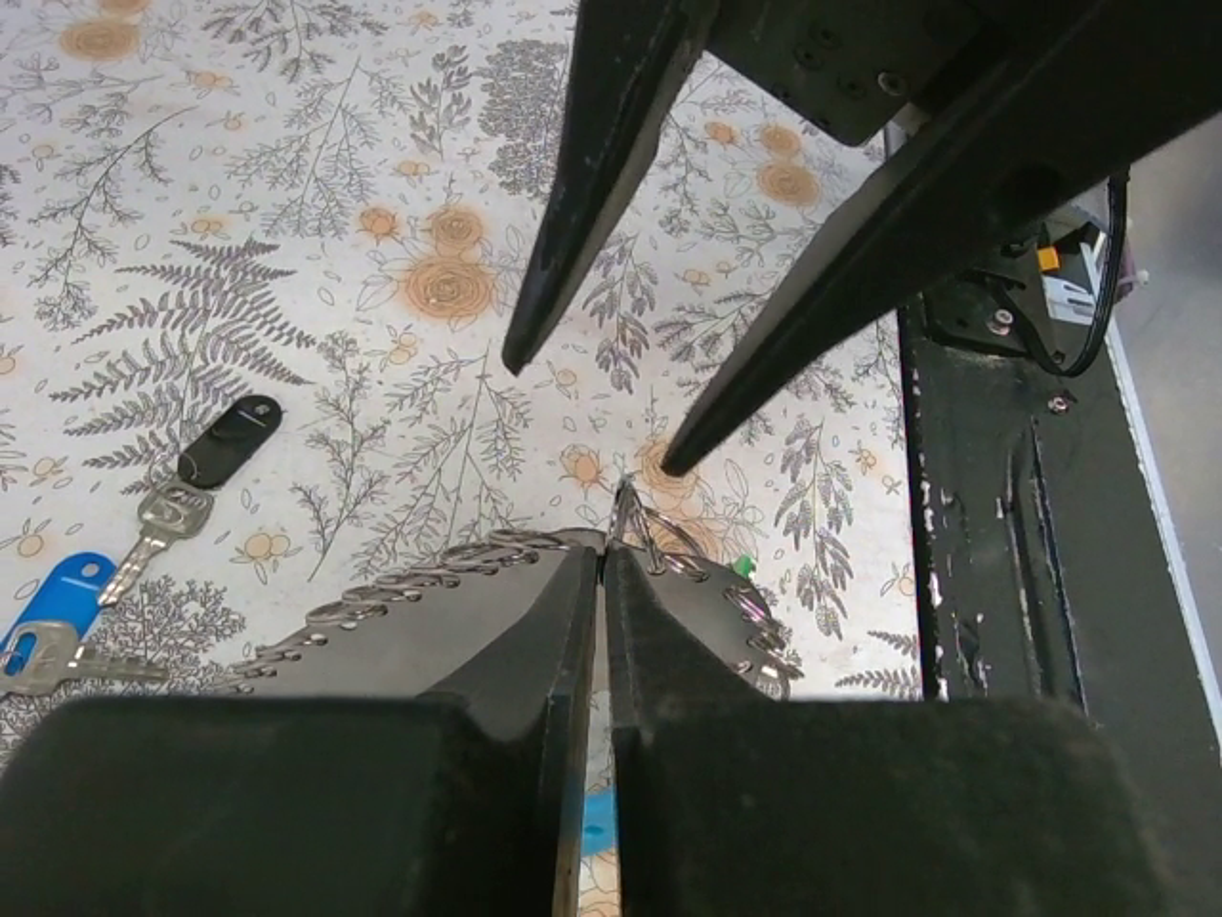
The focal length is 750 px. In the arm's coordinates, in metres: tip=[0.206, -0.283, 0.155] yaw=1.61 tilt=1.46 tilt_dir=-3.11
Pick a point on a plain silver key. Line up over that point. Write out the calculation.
Plain silver key: pixel (176, 511)
Going straight down, the gripper lands at: (546, 733)
Offset right in the picture ≈ -0.146 m
Offset up in the picture ≈ 0.075 m
Picture right, in the arm's axes = (cos(yaw), sin(yaw)) = (cos(1.61), sin(1.61)) = (-0.039, 0.999)
Picture up, in the arm's axes = (-sin(yaw), cos(yaw)) = (-0.999, -0.039)
Move = offset right × picture right + offset up × picture up = -0.146 × (-0.039, 0.999) + 0.075 × (-0.999, -0.039) = (-0.069, -0.149) m
Target = tip + move = (0.206, -0.283) + (-0.069, -0.149) = (0.137, -0.432) m
Distance to move = √((-0.069)² + (-0.149)²) = 0.164 m
Lined up before moving (within 0.02 m)? 0.164 ≥ 0.02, so no
